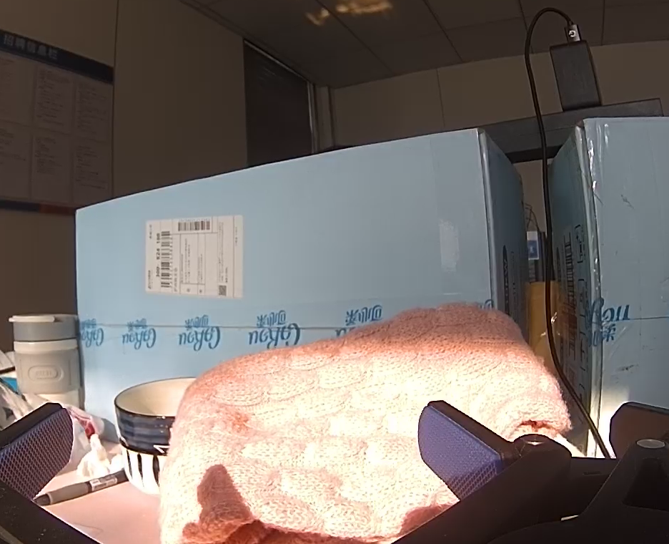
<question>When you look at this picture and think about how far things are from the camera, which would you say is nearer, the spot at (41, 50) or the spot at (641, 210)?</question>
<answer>the spot at (641, 210)</answer>
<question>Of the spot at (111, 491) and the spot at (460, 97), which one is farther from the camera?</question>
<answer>the spot at (460, 97)</answer>
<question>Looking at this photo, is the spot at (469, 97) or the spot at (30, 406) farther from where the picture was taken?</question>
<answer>the spot at (469, 97)</answer>
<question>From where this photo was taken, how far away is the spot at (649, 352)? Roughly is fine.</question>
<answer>0.32 m</answer>
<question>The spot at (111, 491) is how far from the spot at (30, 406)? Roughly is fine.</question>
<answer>0.19 m</answer>
